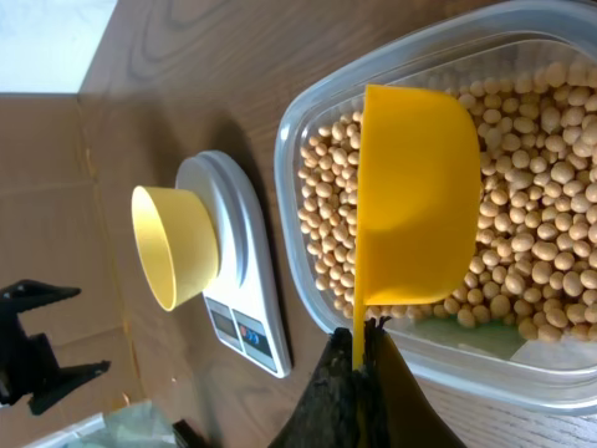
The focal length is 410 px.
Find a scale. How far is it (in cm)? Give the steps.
Position in the image: (241, 300)
Endpoints: (206, 152), (260, 366)
Size in pixels = √((260 - 206)² + (366 - 152)²) = 221 px
True size ≈ 21.8 cm
Distance from the camera = focal length · true size / size in pixels = 410 · 21.8 / 221 = 40.4 cm
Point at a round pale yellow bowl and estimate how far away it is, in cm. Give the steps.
Position in the image: (172, 224)
Endpoints: (163, 188), (190, 298)
Size in pixels = √((190 - 163)² + (298 - 188)²) = 113 px
True size ≈ 10.1 cm
Distance from the camera = focal length · true size / size in pixels = 410 · 10.1 / 113 = 36.6 cm
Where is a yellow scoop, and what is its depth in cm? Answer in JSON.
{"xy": [418, 162], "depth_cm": 9.9}
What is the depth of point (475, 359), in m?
0.138
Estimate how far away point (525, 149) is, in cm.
14.7
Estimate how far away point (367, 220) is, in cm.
9.3
